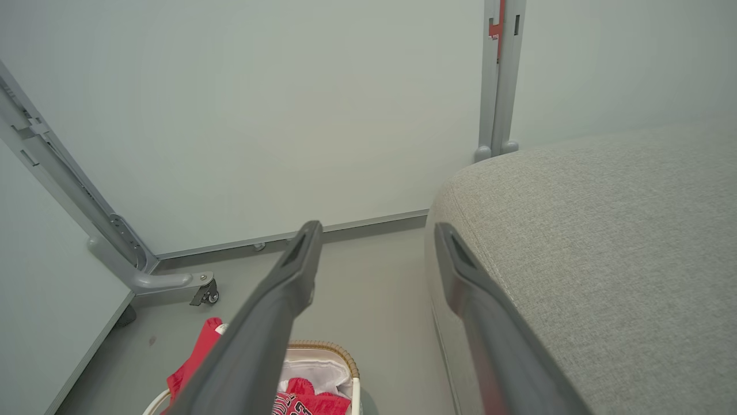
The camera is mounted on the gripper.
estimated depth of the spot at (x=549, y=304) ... 0.224 metres.
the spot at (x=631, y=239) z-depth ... 0.234 metres.
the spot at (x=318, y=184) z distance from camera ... 0.725 metres.
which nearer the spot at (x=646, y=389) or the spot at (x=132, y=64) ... The spot at (x=646, y=389).
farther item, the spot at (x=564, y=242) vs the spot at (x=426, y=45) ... The spot at (x=426, y=45).
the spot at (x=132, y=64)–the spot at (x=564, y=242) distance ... 0.779 metres.
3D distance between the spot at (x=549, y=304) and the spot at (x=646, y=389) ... 0.076 metres.
